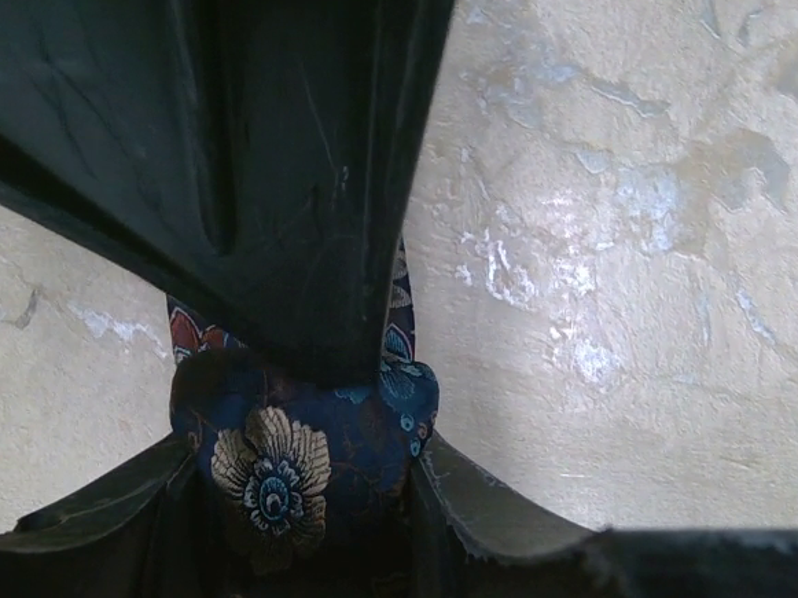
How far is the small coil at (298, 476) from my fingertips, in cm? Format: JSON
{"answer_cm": 4.9}
